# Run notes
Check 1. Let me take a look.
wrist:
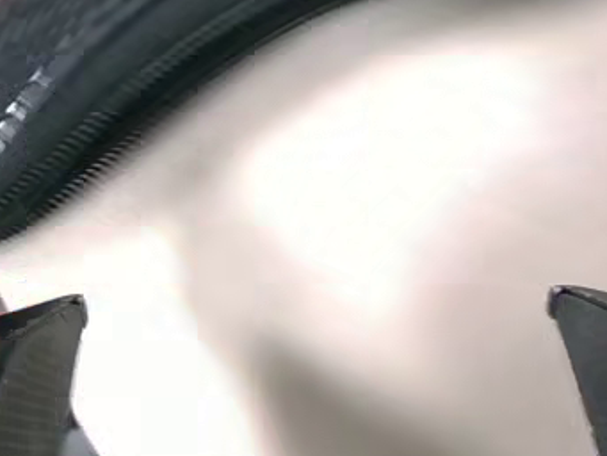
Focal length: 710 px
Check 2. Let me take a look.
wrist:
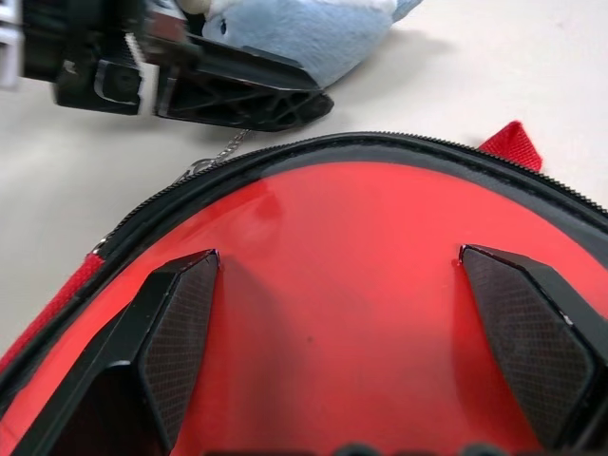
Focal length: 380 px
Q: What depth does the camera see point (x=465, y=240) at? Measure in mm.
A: Approx. 110 mm.
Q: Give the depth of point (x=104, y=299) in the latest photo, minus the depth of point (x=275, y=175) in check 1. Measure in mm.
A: -29 mm.
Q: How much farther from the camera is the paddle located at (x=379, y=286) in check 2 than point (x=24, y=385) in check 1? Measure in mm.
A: 27 mm.
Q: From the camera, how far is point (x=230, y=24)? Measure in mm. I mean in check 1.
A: Approx. 128 mm.
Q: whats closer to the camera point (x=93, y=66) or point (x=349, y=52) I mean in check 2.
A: Point (x=93, y=66).
